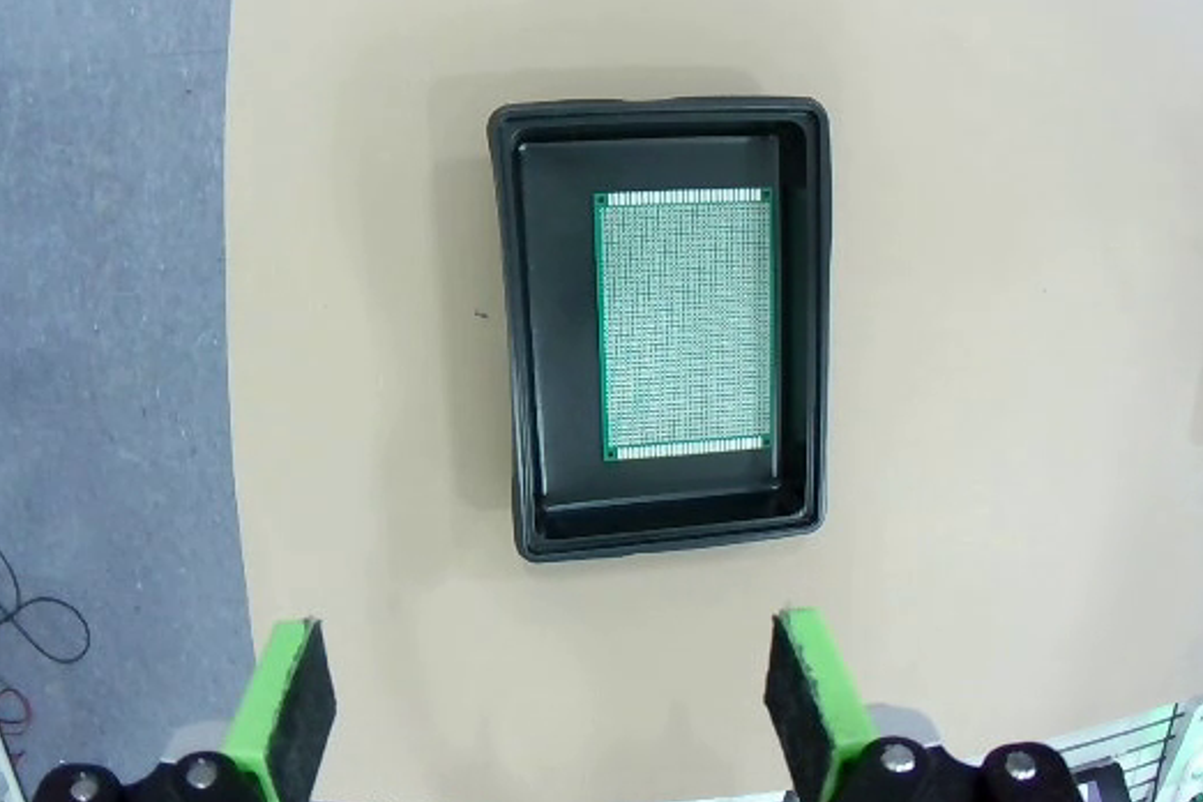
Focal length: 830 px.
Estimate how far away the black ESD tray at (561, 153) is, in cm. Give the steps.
Real size ≈ 13.2 cm
Edge pixels: (511, 334), (826, 313)
Apparent size = √((826 - 511)² + (334 - 313)²) = 316 px
Depth = focal length · real size / apparent size = 830 · 13.2 / 316 = 34.7 cm
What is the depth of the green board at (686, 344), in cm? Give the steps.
Real size ≈ 11.9 cm
Edge pixels: (683, 190), (689, 454)
Apparent size = √((689 - 683)² + (454 - 190)²) = 264 px
Depth = focal length · real size / apparent size = 830 · 11.9 / 264 = 37.4 cm
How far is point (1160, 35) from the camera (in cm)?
34.5
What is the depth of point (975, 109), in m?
0.349
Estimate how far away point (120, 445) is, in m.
1.222
